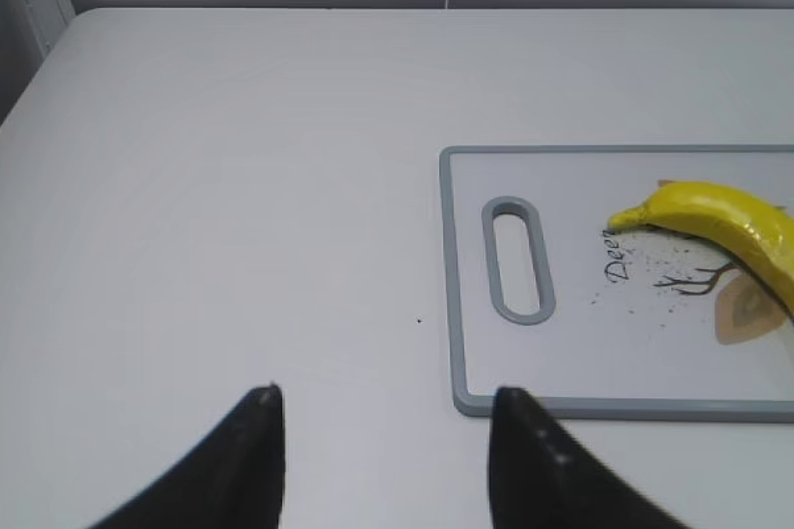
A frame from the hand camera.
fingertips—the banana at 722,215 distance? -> Looks like 14.7 in.
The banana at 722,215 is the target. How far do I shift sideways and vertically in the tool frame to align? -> It's 8.6 in to the right and 1.8 in down.
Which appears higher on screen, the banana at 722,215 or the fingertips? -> In the image, the banana at 722,215 appears higher than the fingertips.
